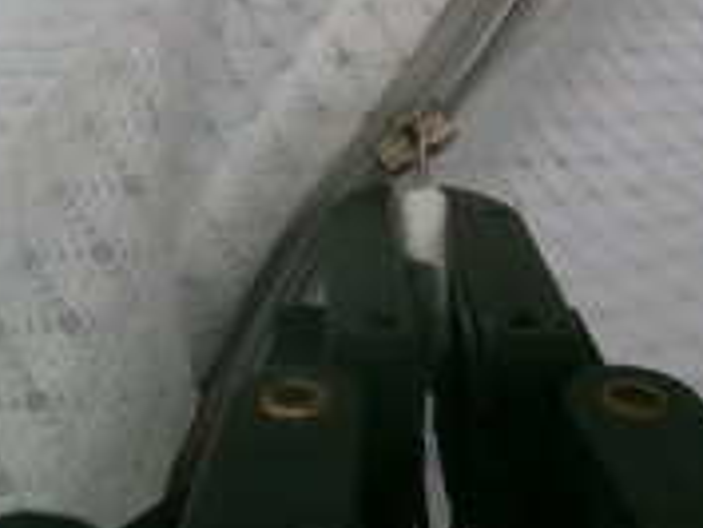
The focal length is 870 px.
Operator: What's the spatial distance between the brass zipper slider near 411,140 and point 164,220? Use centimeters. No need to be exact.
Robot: 3 cm
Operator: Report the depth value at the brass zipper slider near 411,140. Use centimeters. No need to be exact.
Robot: 11 cm
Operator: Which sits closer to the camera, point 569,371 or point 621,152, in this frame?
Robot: Point 569,371
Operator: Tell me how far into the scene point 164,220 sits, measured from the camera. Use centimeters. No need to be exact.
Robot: 11 cm
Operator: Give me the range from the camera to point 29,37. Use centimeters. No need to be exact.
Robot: 16 cm
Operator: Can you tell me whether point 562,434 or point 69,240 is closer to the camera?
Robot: Point 562,434
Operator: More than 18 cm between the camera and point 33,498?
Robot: No
